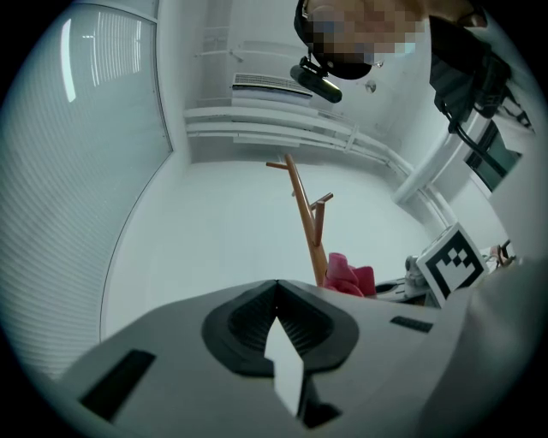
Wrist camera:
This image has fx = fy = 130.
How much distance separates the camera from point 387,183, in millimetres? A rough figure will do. 1540 mm
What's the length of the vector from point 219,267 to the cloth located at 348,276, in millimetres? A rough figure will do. 687 mm
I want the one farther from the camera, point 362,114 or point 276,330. point 362,114
